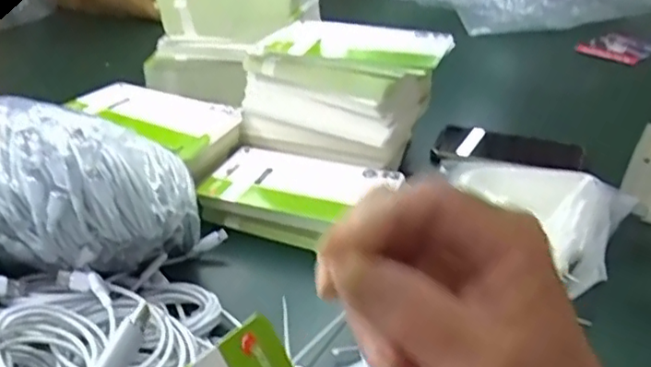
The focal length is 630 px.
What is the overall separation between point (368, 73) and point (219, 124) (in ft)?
0.555

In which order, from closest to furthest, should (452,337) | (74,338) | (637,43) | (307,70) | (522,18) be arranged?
(452,337) < (74,338) < (307,70) < (637,43) < (522,18)

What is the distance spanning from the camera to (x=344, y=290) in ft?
0.724

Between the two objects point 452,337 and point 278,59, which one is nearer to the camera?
point 452,337

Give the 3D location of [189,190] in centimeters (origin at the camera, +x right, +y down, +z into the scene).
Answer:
(-11.6, 0.6, 53.6)

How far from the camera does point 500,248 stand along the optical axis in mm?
231

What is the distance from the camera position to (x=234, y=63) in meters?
0.755

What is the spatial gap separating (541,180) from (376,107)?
0.549 ft

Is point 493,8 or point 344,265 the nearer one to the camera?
point 344,265

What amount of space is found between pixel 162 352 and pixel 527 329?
0.286 meters

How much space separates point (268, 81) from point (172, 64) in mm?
183

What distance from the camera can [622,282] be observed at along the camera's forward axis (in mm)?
532

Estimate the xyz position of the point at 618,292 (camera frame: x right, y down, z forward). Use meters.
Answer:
(0.249, 0.093, 0.537)

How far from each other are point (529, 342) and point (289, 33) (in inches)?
21.86

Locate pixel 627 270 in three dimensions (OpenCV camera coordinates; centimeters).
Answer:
(25.3, 7.3, 52.9)

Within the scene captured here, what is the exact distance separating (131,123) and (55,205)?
0.805ft

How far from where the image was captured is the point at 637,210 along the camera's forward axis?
59.1 centimetres

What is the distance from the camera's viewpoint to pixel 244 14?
745mm

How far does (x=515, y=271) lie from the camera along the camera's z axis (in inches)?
9.13

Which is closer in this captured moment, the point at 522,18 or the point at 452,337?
the point at 452,337

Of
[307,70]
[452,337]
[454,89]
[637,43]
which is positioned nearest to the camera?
[452,337]

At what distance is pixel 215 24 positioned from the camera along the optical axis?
2.528 ft

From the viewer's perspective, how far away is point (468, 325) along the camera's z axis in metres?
0.217
